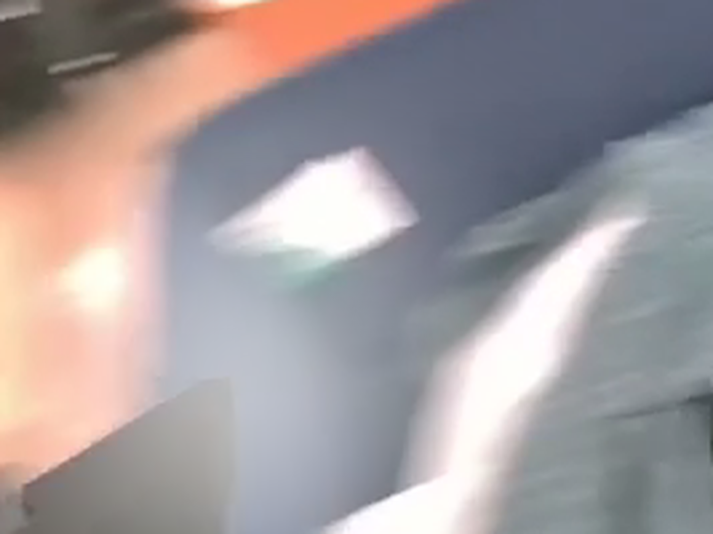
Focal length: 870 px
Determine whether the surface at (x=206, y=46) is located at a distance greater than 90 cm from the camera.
No.
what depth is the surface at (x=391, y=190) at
30.3 cm.
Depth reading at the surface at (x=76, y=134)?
52.5 cm.
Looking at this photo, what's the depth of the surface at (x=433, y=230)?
31.7 cm.
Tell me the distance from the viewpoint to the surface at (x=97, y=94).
54.2 cm.
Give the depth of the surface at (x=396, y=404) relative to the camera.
32.7 cm.
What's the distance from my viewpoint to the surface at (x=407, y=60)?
27.6 cm.
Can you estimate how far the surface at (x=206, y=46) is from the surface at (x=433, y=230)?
27.8 cm.
